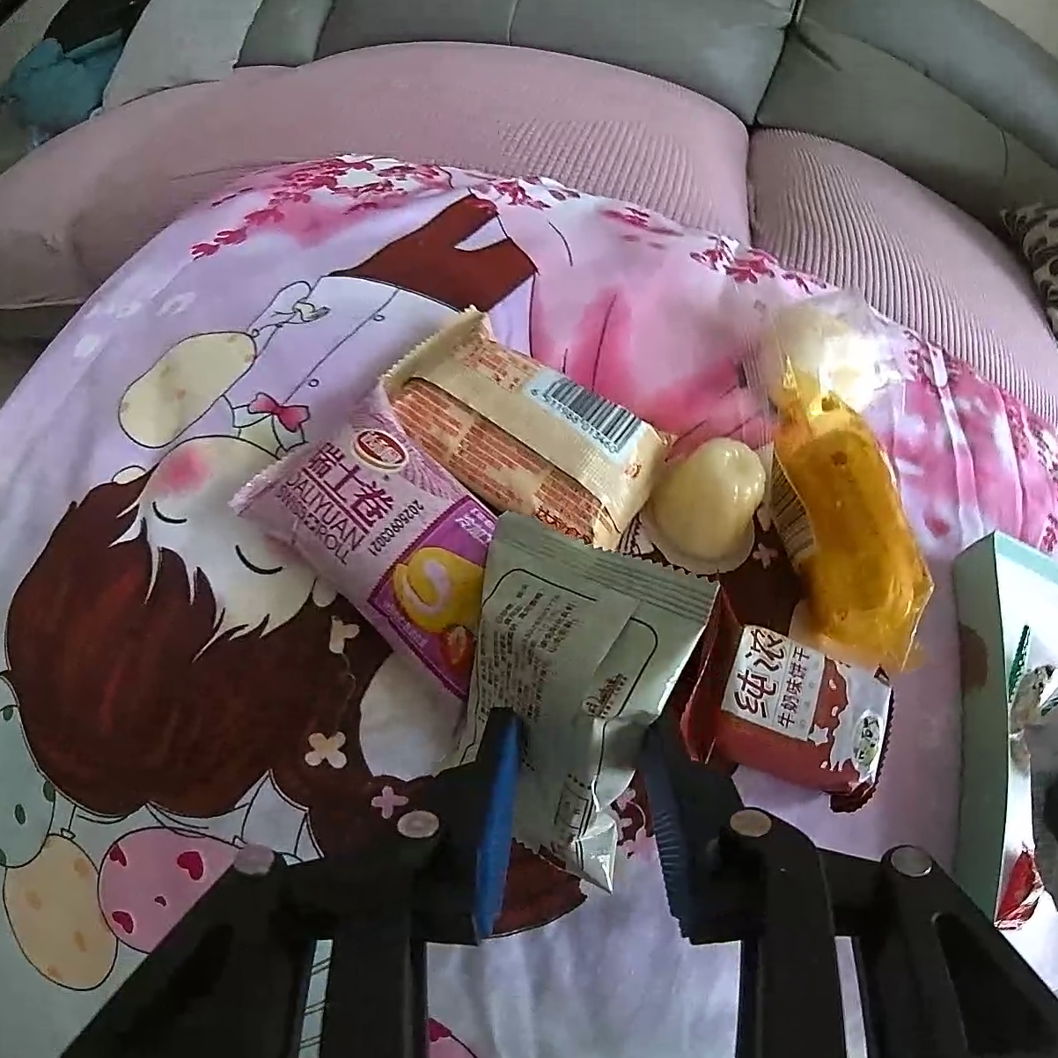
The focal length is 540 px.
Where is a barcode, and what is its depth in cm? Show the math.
Pixel: (610, 422)
Edge pixels: (554, 379), (630, 439)
Size in pixels = √((630 - 554)² + (439 - 379)²) = 97 px
True size ≈ 3.2 cm
Distance from the camera = focal length × true size / size in pixels = 540 × 3.2 / 97 = 17.8 cm
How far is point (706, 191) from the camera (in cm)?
36.4
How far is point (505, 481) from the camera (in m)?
0.167
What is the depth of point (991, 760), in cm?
15.8
